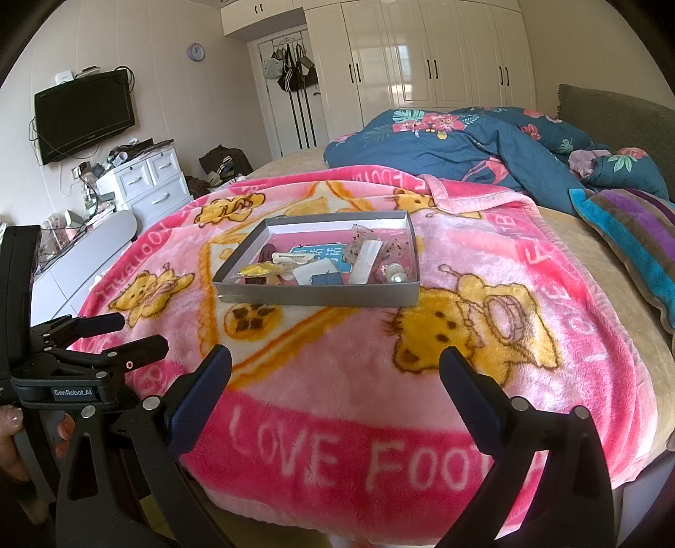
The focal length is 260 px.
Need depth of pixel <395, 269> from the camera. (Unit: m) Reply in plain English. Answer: Along the camera's viewing axis, pixel <395, 269> is 0.326m out.
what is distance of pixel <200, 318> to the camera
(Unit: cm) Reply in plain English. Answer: Along the camera's viewing axis, pixel <200, 318> is 35.5cm out.
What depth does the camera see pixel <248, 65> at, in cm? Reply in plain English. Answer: Relative to the camera, pixel <248, 65> sits at a depth of 242.5cm.
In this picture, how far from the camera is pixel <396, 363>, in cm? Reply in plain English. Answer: The z-distance from the camera to pixel <396, 363> is 25.5cm.
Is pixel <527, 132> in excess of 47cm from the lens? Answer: Yep
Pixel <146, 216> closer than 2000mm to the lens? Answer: Yep
